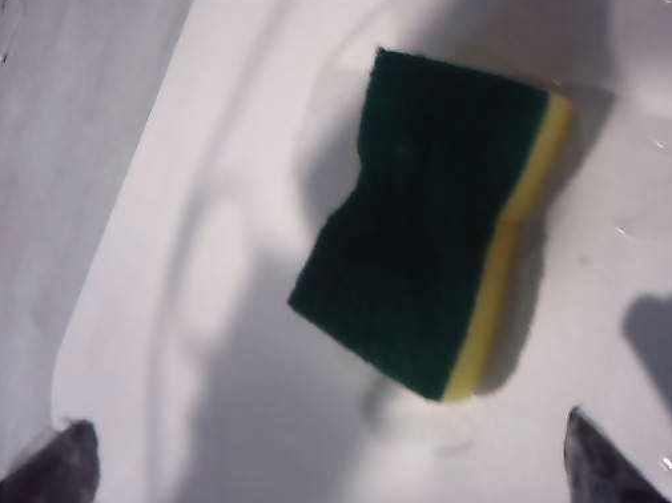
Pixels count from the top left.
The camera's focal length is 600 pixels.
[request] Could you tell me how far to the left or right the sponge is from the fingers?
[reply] Right: 2.0 centimeters
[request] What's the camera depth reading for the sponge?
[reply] Approx. 20.1 centimeters
